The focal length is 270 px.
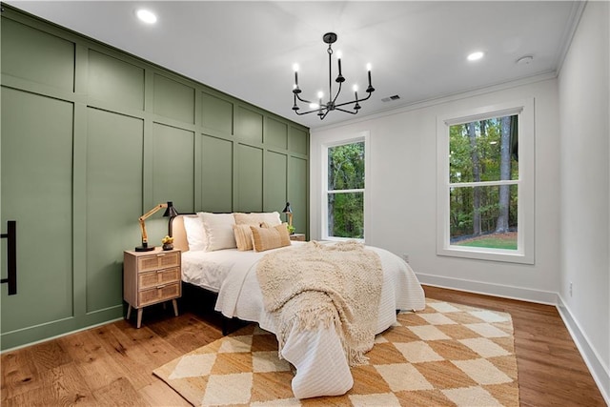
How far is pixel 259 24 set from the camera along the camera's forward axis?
2.37 meters

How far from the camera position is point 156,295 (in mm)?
2670

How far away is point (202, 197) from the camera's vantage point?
11.7ft

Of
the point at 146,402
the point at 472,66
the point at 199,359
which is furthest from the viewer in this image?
the point at 472,66

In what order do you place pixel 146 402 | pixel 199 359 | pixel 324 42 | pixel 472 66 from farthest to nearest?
pixel 472 66 > pixel 324 42 > pixel 199 359 > pixel 146 402

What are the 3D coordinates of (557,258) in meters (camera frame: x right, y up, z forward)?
(2.88, -0.63, 3.14)

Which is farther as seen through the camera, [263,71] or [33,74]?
[263,71]

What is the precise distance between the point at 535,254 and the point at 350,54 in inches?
124

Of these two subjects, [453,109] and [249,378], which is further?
[453,109]

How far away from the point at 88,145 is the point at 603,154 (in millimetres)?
4036

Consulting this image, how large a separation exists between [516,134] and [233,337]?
404 cm

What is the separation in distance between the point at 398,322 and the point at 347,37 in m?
2.73

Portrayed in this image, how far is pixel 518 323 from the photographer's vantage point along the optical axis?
2658 millimetres

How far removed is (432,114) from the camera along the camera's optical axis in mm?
3984

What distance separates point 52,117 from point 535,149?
5.00 meters

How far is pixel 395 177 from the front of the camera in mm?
4309

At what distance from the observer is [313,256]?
7.91ft

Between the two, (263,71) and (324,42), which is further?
(263,71)

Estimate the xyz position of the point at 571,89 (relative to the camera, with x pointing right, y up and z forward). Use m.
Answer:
(2.47, 1.06, 2.55)

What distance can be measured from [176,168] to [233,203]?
936mm

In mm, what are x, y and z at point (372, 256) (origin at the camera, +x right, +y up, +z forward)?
(618, -491, 2529)

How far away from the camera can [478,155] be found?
12.4 ft

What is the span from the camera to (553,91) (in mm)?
3160
